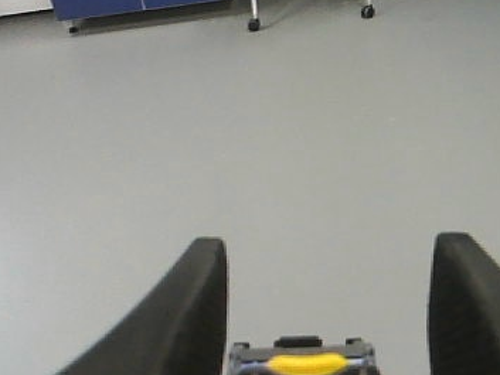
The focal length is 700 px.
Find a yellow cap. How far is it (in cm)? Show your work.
Pixel: (316, 365)
Opposite edges: (270, 369), (346, 364)
Apparent size = √((346 − 270)² + (369 − 364)²) = 76 px
Actual size ≈ 1.5 cm
Depth = focal length × actual size / apparent size = 700 × 1.5 / 76 = 13.8 cm
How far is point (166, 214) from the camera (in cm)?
191.1
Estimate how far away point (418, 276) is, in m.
1.588
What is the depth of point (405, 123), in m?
2.160
